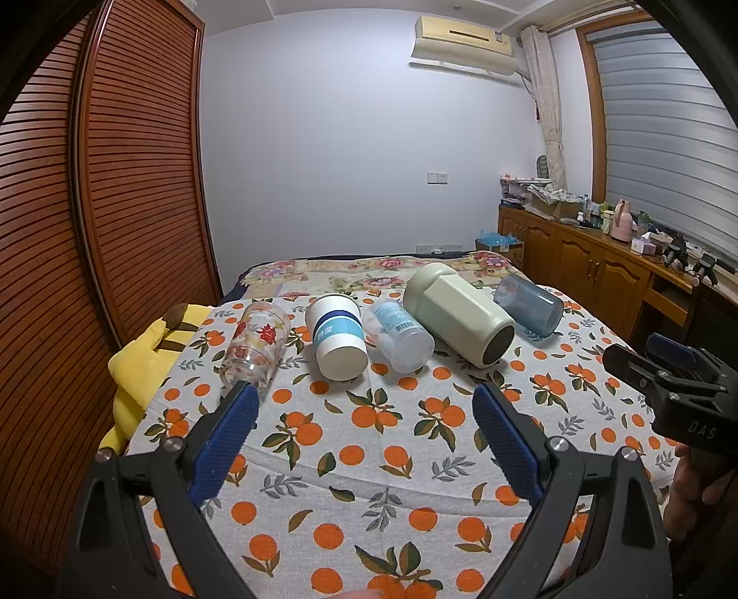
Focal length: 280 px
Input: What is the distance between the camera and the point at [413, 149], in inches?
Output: approximately 76.6 inches
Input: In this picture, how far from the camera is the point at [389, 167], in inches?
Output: approximately 78.6 inches
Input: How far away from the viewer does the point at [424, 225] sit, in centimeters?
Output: approximately 223.9 centimeters
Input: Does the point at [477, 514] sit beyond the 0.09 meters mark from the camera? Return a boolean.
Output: true
